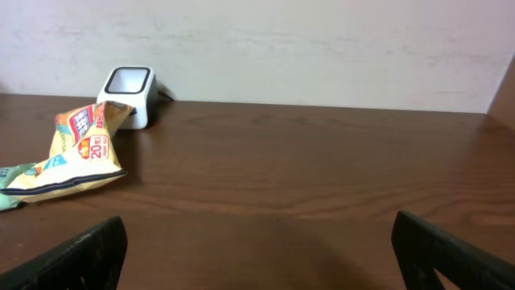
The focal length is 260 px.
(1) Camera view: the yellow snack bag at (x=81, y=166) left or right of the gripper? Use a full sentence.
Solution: Compared with the jaws, the yellow snack bag at (x=81, y=166) is off to the left.
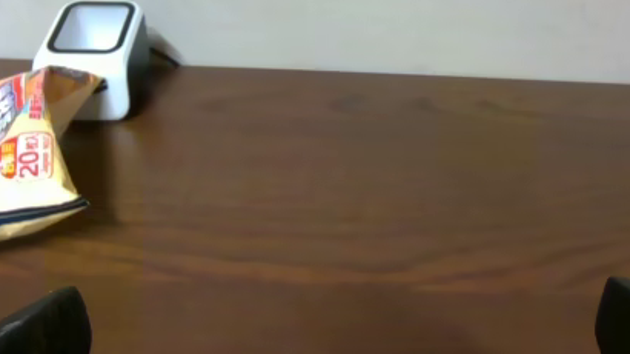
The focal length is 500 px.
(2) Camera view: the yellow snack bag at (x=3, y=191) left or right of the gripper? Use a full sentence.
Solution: Compared with the jaws, the yellow snack bag at (x=3, y=191) is off to the left.
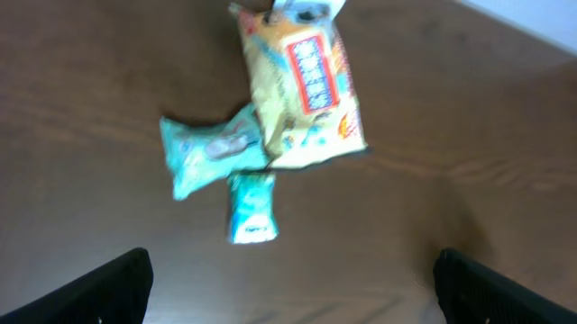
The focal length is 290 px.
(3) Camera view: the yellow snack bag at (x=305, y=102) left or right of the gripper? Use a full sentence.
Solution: Compared with the jaws, the yellow snack bag at (x=305, y=102) is off to the right.
